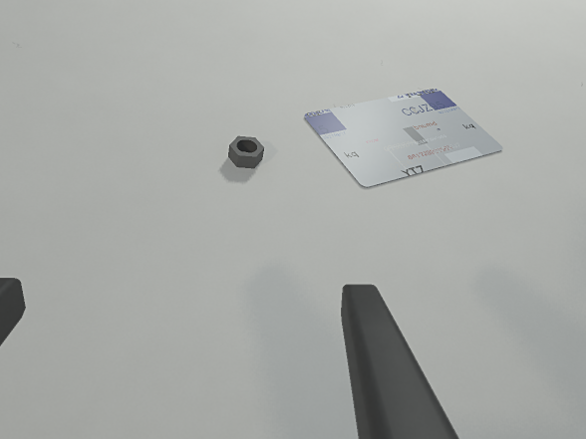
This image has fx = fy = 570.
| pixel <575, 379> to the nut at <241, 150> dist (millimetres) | 154 |
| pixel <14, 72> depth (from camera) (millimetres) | 261 |
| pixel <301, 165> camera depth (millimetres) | 249 |
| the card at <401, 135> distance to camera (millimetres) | 275 |
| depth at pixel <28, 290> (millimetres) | 184 |
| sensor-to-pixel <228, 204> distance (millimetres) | 225 |
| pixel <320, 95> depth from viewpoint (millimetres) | 289 |
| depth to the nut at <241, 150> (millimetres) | 248 |
